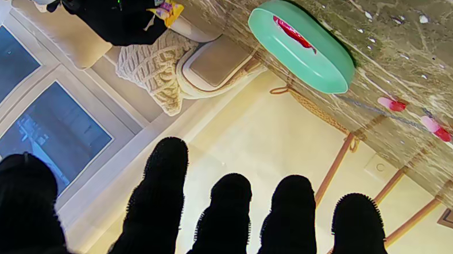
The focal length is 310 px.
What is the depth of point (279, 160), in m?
0.555
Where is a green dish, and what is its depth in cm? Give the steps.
Location: (306, 34)
Opposite edges: (259, 6), (348, 87)
Size in pixels = sqrt((348 - 259)^2 + (87 - 6)^2) = 120 px
True size ≈ 12.1 cm
Depth = focal length * true size / size in pixels = 310 * 12.1 / 120 = 31.3 cm
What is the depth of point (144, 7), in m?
0.439
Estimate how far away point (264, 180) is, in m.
0.549
